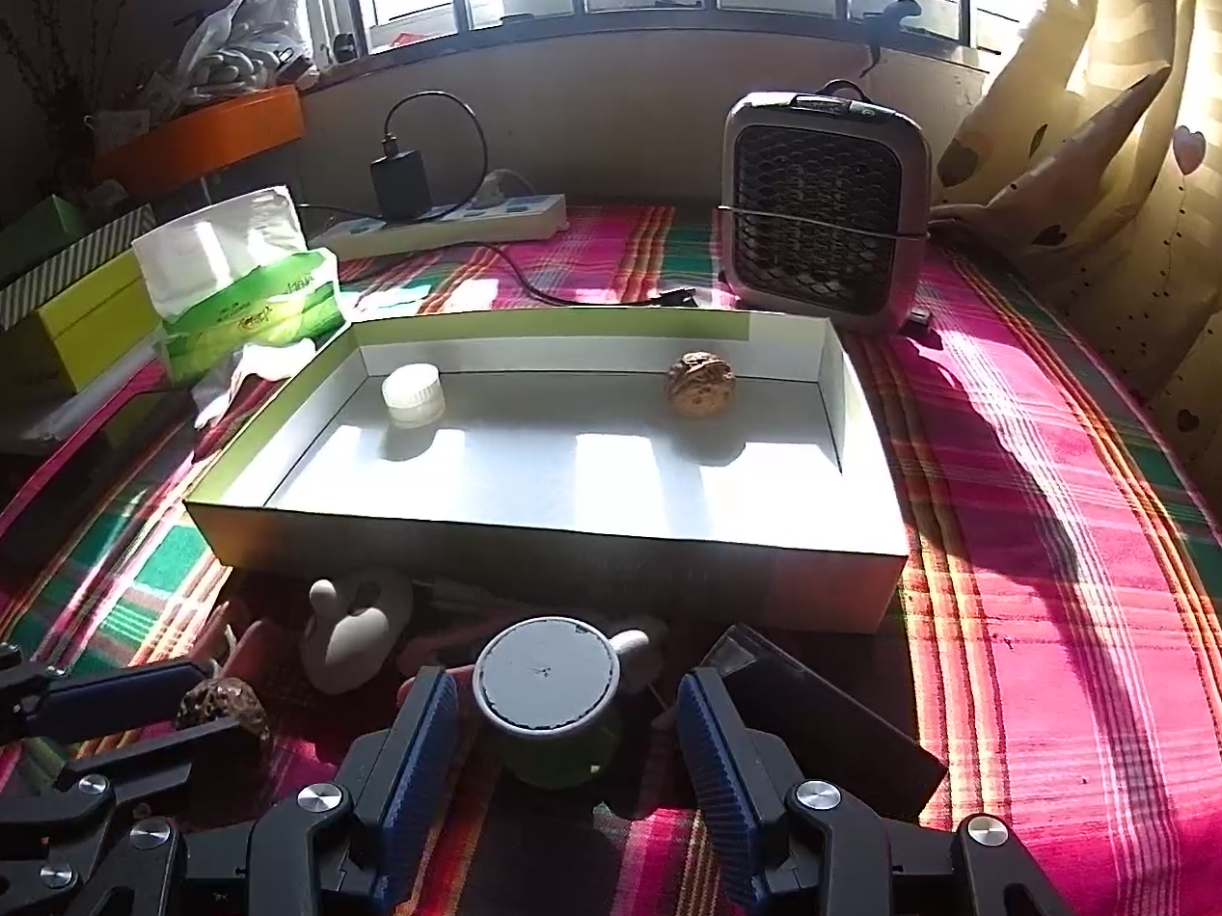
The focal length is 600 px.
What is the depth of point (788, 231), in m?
0.275
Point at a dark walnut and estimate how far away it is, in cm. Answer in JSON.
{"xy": [697, 384], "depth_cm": 23.3}
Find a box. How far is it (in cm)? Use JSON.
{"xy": [557, 484], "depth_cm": 22.6}
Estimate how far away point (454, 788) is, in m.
0.147
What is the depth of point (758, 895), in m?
0.065
